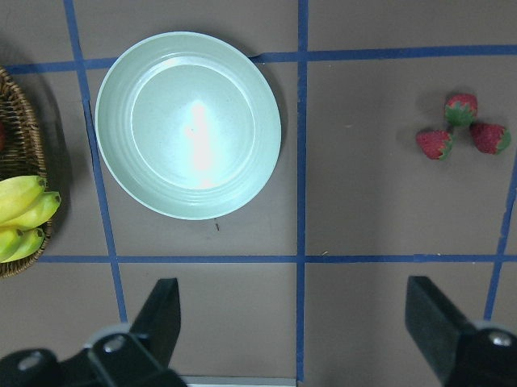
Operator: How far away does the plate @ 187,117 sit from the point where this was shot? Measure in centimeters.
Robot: The depth is 41.0 centimeters.
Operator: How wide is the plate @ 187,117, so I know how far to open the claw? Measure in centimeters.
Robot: roughly 19.3 centimeters
